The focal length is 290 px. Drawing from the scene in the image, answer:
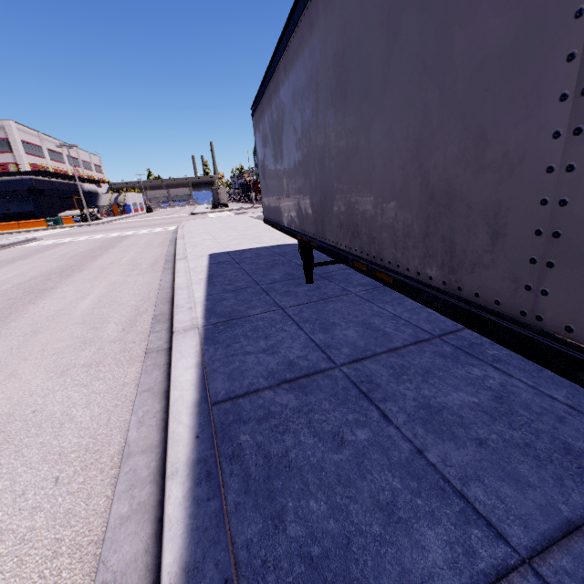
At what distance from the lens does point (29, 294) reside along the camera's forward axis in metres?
7.66

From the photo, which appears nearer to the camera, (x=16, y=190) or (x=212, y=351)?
(x=212, y=351)

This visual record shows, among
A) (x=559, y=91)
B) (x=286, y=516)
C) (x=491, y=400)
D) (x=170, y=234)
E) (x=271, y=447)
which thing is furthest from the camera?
(x=170, y=234)

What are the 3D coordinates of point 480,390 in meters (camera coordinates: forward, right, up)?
(2.41, 1.56, -0.81)

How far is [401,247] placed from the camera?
2.13 metres

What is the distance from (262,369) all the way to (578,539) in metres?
2.33

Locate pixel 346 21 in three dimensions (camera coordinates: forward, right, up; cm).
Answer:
(238, 44, 220)

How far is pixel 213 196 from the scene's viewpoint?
52.4 metres

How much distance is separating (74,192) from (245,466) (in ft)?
234

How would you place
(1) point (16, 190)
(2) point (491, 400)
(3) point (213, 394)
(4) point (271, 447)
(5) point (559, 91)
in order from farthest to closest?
1. (1) point (16, 190)
2. (3) point (213, 394)
3. (2) point (491, 400)
4. (4) point (271, 447)
5. (5) point (559, 91)

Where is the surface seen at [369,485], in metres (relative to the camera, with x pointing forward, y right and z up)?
(1.73, 0.46, -1.15)

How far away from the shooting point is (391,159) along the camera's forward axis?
2.08 meters

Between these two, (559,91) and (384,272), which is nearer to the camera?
(559,91)

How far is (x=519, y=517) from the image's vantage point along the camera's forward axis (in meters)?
1.50

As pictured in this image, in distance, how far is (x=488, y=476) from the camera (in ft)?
5.63

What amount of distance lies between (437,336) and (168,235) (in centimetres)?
1795

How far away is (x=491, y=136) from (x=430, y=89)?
0.54 metres

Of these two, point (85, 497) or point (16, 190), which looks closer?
point (85, 497)

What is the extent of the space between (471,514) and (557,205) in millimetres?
1557

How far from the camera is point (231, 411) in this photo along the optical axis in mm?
2422

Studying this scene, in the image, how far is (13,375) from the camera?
381 centimetres

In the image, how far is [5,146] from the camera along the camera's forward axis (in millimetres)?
43000

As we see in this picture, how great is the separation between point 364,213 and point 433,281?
1003mm
